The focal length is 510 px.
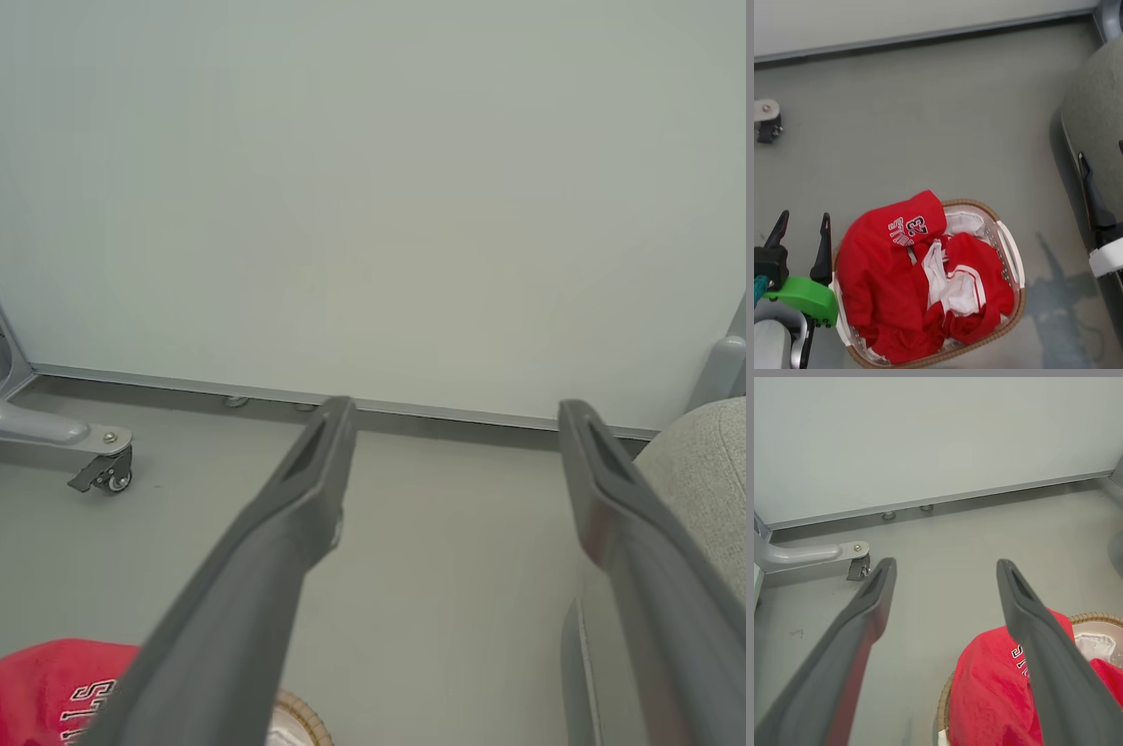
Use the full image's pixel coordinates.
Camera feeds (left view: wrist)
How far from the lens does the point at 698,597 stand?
0.195 ft

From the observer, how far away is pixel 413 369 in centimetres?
66.1

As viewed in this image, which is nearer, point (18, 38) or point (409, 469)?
point (18, 38)

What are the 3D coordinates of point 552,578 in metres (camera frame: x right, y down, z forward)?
(0.207, 0.238, 0.563)

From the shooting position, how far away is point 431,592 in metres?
0.56

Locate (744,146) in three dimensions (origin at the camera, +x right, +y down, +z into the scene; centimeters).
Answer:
(34.9, -21.6, 43.0)

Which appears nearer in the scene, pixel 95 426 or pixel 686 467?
pixel 686 467

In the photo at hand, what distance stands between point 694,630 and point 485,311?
551 mm

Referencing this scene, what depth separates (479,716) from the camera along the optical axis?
0.46 metres

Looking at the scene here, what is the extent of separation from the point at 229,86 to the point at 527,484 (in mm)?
580

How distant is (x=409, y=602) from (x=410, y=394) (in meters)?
0.26

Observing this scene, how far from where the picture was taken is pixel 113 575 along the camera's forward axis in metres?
0.60

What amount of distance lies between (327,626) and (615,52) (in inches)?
24.34

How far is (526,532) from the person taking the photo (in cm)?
61.5

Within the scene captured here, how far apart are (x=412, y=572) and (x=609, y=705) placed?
0.914 feet

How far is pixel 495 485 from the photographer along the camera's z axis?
2.213 ft

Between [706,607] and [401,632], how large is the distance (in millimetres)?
528

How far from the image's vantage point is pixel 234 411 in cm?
81.9

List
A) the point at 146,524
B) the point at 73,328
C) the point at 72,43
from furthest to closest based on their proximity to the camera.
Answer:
the point at 73,328, the point at 146,524, the point at 72,43

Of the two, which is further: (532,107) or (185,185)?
(185,185)

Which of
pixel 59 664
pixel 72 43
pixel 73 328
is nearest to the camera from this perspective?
pixel 59 664

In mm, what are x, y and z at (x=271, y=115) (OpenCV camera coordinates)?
(-99, -254, 512)

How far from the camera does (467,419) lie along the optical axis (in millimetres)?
691
